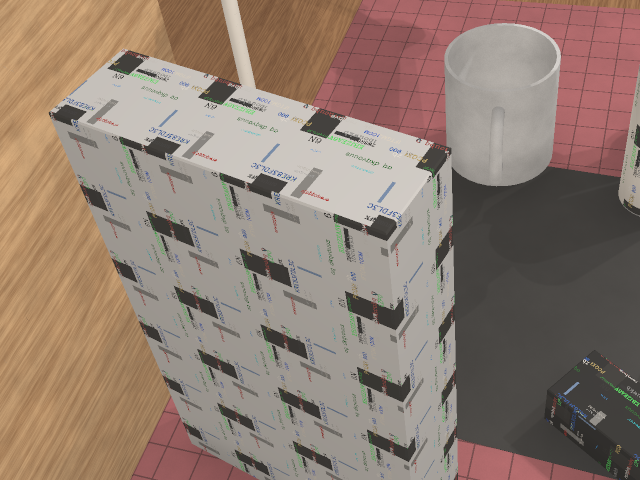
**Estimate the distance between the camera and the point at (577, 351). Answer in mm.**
645 millimetres

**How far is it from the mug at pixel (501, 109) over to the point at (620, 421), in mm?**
259 millimetres

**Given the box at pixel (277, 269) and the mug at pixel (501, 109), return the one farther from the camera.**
the mug

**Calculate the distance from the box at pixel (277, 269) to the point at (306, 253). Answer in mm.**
27 millimetres

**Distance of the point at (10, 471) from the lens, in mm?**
958 millimetres

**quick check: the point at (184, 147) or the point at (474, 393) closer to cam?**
the point at (184, 147)

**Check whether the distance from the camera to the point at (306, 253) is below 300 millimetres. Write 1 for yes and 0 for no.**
0

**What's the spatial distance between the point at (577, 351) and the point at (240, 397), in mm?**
259 millimetres

